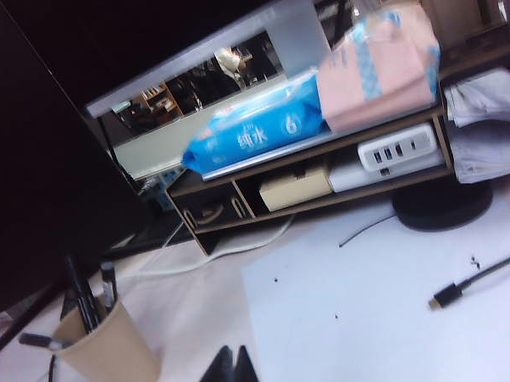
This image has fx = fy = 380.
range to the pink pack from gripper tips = 34.0 cm
